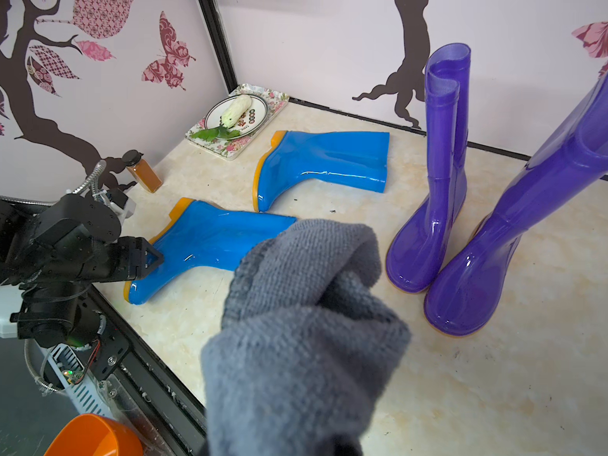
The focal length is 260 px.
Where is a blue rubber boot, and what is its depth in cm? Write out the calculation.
Pixel: (345, 159)
Edge pixels: (256, 171), (386, 172)
Apparent span = sqrt((386 - 256)^2 + (172 - 171)^2) = 130 px
Physical span ≈ 28.1 cm
Depth = focal length * physical span / apparent span = 260 * 28.1 / 130 = 56.2 cm
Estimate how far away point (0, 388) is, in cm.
48.5
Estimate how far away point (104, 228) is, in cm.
32.8
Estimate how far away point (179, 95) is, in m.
0.836
